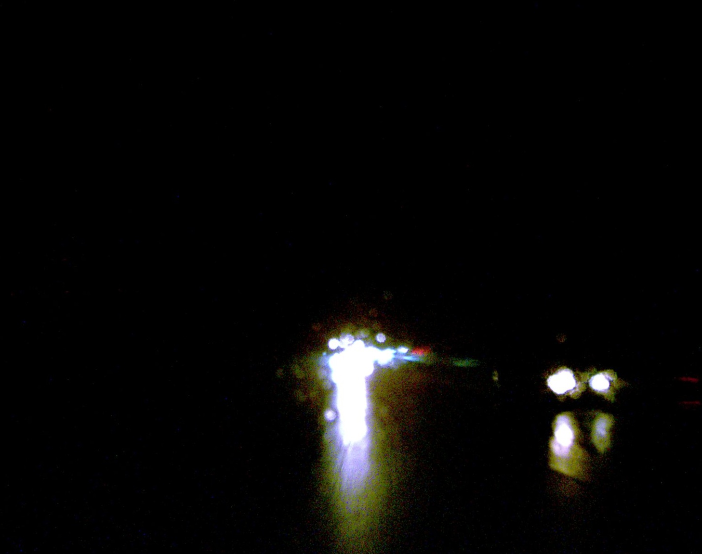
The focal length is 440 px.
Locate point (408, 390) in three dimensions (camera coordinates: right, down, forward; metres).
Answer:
(2.30, 4.62, 17.49)

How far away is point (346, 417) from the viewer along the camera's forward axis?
11.2 meters

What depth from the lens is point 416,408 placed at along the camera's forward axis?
476 inches

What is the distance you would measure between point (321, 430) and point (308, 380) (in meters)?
13.5

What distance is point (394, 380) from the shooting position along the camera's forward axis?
22754 millimetres

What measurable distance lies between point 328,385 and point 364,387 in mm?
2644

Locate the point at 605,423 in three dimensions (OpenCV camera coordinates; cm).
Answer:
(584, 330, 911)

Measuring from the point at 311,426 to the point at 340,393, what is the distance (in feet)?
23.6

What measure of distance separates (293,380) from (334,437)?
14.3 metres

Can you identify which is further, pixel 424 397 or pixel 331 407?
pixel 424 397

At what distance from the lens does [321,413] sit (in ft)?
39.3

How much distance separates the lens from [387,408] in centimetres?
1237

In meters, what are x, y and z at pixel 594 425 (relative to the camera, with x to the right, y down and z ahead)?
(5.36, 3.22, 8.79)

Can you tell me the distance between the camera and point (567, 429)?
828cm

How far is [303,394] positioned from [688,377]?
14787 mm

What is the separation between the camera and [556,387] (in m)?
12.5

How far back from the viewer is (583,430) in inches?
321

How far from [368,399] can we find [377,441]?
6835mm

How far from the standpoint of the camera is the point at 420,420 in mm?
10034
